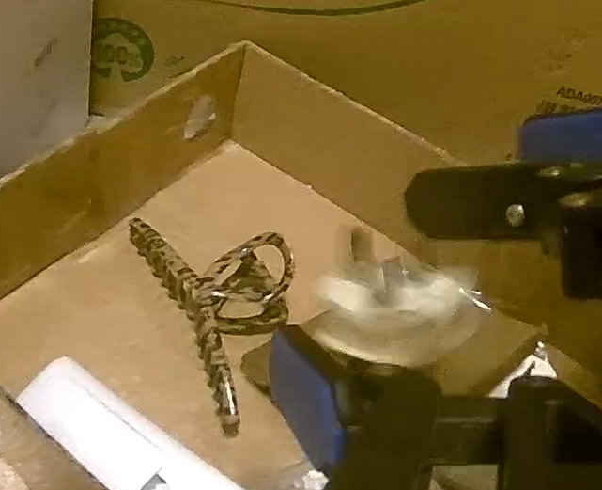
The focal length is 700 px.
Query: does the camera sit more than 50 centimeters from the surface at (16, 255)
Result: no
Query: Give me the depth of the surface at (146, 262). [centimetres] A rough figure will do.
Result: around 31 centimeters
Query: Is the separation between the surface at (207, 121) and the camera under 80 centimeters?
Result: yes
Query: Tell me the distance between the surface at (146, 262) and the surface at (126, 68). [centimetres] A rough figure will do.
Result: around 12 centimeters
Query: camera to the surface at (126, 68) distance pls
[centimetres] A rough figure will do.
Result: around 36 centimeters
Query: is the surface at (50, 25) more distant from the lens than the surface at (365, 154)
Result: no
